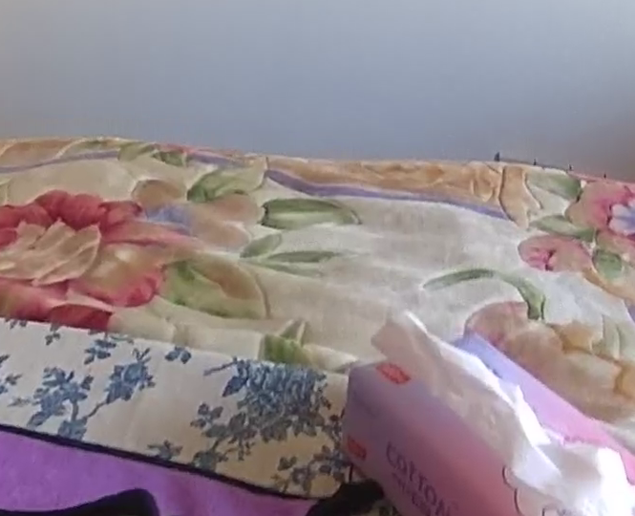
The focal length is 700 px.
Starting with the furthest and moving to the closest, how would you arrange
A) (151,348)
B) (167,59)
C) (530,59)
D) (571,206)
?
(167,59), (530,59), (571,206), (151,348)

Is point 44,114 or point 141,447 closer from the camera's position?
point 141,447

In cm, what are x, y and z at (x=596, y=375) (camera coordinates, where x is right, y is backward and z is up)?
(21.4, -50.2, -7.9)

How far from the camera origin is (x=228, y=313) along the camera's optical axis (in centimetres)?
56.1

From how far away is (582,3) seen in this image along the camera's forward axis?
1417mm

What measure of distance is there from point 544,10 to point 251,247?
3.601 feet

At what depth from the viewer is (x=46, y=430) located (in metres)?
0.373

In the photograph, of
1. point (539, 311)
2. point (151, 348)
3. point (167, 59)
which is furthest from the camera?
point (167, 59)

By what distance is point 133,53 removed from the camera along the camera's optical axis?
1.605 meters

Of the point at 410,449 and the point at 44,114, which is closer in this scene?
the point at 410,449

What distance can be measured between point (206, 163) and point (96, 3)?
3.166ft

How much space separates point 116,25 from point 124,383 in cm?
136.7

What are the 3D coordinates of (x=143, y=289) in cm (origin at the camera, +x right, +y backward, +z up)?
(-14.6, -58.6, -2.5)

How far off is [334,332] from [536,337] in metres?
0.163

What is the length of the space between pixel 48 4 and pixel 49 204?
3.524 feet

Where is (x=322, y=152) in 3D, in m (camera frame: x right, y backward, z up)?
(0.016, -1.642, 0.245)

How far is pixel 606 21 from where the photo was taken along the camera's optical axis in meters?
1.424

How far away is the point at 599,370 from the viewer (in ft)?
1.669

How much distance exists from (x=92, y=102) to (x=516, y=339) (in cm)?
140.1

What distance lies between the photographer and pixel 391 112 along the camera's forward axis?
1584mm

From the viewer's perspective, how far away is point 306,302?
577 millimetres

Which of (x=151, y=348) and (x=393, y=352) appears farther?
(x=151, y=348)

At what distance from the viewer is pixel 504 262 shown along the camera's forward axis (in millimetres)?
668
